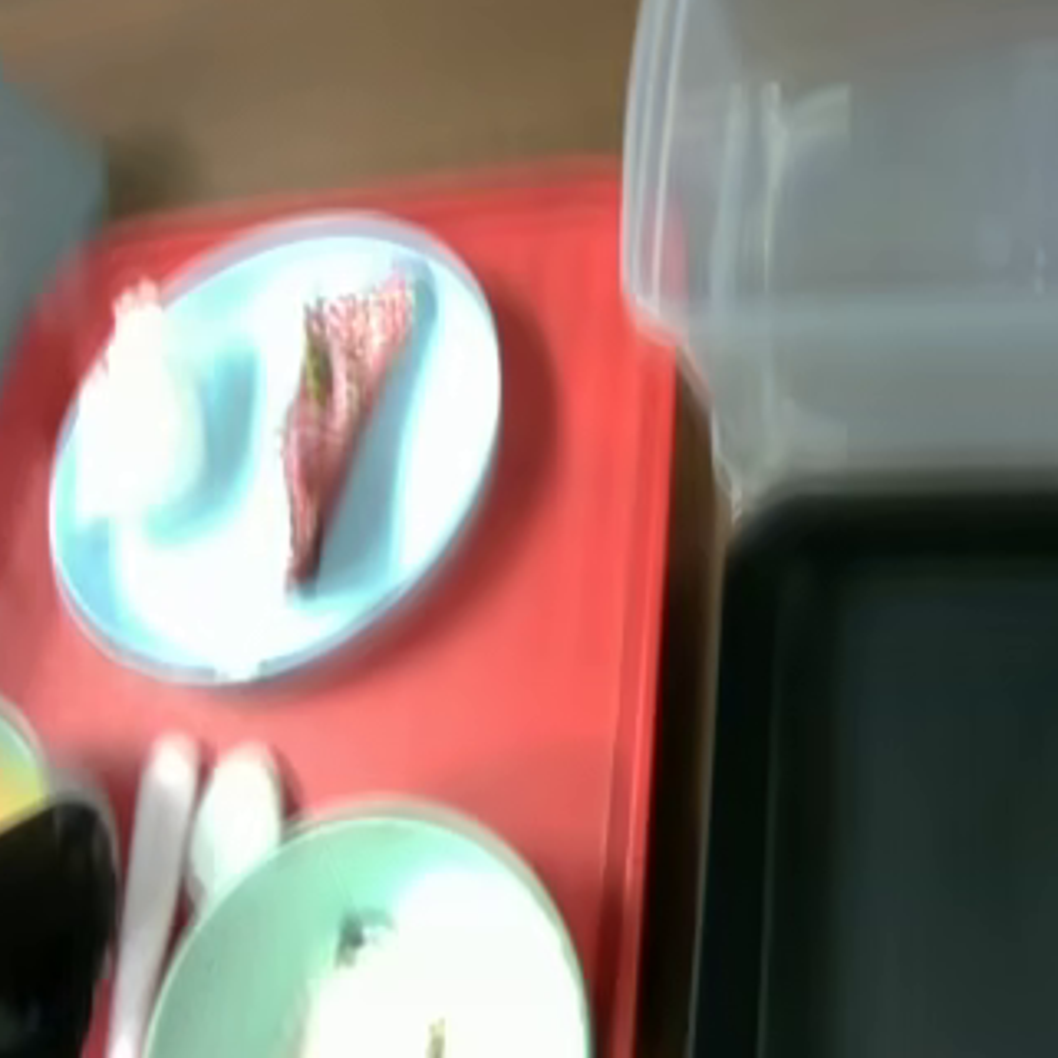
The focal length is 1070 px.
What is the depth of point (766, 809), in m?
0.302
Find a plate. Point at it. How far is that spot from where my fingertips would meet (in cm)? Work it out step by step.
Where the fingertips would meet: pixel (623, 854), depth: about 9.5 cm
Plate: pixel (169, 575), depth: about 39.4 cm
Ahead = object depth - fingertip depth = 39.4 - 9.5 = 29.9 cm
Right of the fingertips: about -16.8 cm
Down from the fingertips: about 0.7 cm
Total distance = sqrt(ahead^2 + right^2 + down^2) = sqrt(29.9^2 + (-16.8)^2 + 0.7^2) = 34.3 cm
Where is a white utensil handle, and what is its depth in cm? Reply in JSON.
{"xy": [169, 766], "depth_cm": 35.7}
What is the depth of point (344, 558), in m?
0.376
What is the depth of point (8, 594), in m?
0.416
